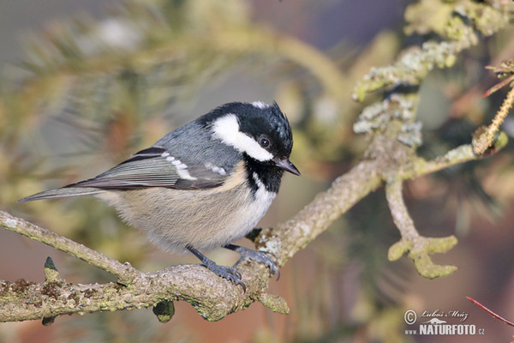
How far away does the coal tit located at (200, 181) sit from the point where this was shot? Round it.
10 inches

